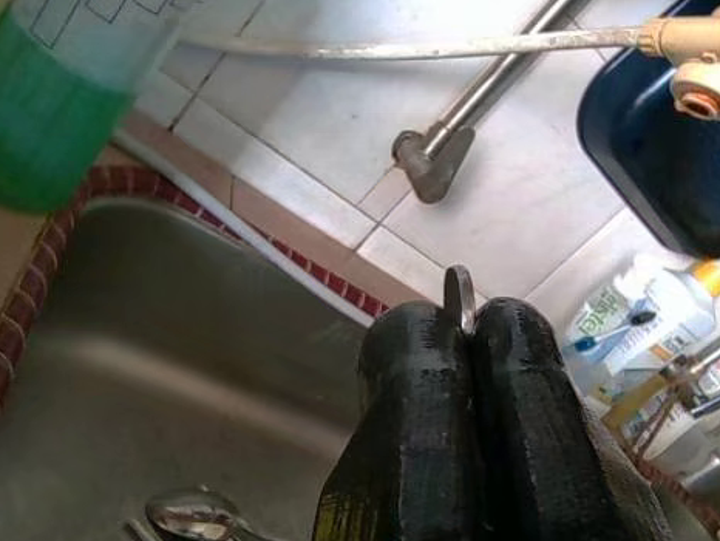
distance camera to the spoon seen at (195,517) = 0.446 metres
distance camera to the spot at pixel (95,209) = 0.390 metres
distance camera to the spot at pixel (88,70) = 0.280 metres
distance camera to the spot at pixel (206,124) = 0.492 metres
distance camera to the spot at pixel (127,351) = 0.487 metres
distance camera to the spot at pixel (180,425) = 0.493 metres
